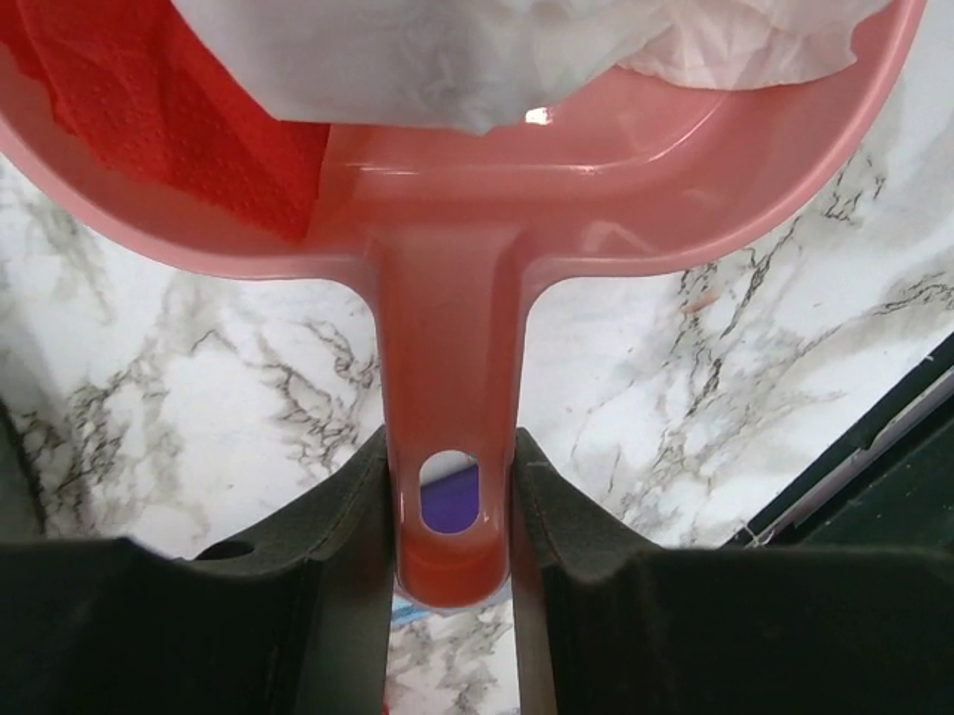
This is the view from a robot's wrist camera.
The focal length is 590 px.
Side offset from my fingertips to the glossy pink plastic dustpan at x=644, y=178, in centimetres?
3.9 to the right
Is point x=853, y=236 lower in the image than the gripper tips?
no
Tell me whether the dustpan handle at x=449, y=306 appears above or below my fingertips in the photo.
above
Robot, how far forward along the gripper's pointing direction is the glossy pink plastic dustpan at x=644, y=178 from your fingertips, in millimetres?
21
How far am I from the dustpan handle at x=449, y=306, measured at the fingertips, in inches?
2.2
